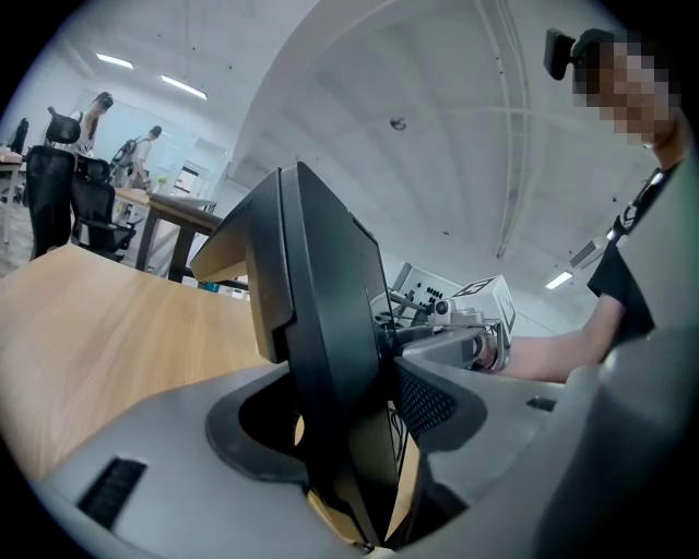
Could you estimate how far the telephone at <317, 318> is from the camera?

Its depth is about 8.1 centimeters.

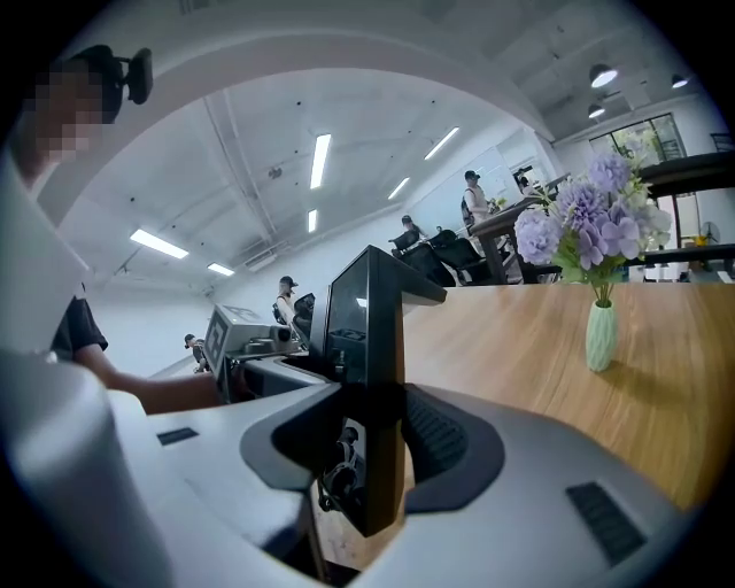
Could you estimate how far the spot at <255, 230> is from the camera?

Its depth is about 372.0 centimeters.

